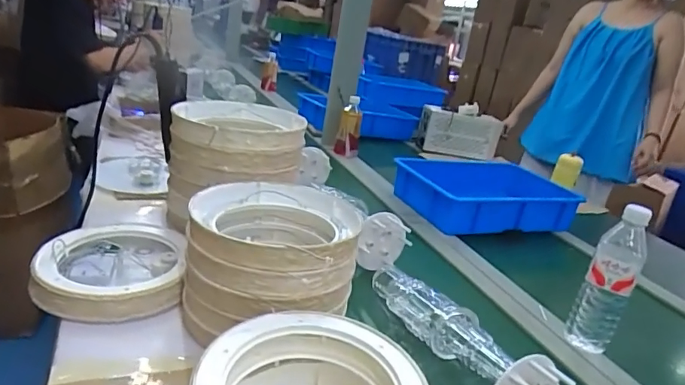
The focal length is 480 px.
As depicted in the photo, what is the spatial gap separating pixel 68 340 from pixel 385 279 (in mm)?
439

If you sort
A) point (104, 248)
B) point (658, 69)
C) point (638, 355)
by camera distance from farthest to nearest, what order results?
point (658, 69), point (638, 355), point (104, 248)

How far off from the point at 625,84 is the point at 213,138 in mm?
1671

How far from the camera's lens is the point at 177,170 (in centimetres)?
76.0

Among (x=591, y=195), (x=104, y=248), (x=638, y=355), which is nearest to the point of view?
(x=104, y=248)

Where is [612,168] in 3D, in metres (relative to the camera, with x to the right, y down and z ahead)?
(1.041, -0.094, 1.836)

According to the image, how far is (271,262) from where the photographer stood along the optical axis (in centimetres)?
51.3

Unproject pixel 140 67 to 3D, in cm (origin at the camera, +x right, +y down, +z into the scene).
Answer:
(-91.9, -57.0, 216.5)

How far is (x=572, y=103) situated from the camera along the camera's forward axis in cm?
191.6

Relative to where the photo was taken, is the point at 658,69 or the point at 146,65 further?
the point at 146,65

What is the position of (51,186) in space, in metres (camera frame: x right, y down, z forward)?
(-1.006, -0.022, 1.646)

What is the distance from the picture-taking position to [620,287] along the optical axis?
0.663m

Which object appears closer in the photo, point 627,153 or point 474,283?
point 474,283

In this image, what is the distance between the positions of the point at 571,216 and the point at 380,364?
844 millimetres

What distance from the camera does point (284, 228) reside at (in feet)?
2.327

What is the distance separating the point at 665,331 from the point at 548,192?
14.66 inches

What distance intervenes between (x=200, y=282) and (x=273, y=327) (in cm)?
13.0

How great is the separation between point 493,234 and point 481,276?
23.9 centimetres

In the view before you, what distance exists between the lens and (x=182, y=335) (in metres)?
0.601

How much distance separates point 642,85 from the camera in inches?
69.44

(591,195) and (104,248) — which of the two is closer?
(104,248)

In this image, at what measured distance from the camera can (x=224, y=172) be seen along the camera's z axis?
2.377 feet

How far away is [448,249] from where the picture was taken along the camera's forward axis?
0.989 meters
